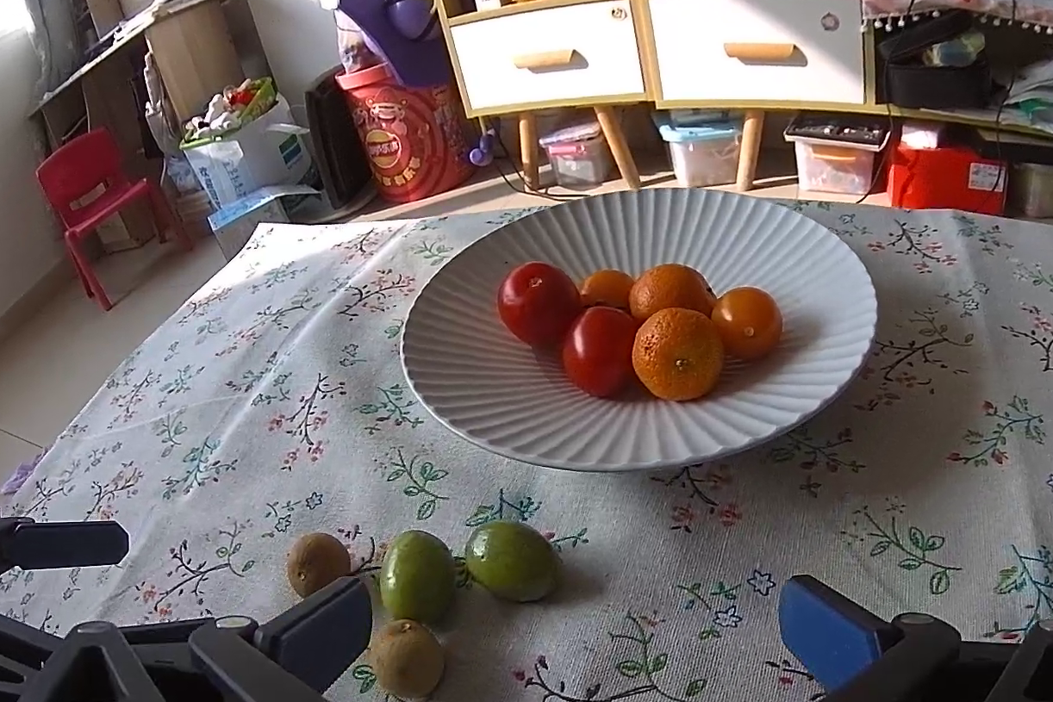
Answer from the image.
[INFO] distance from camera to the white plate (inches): 10.1
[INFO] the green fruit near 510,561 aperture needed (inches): 1.3
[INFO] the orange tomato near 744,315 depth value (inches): 9.6
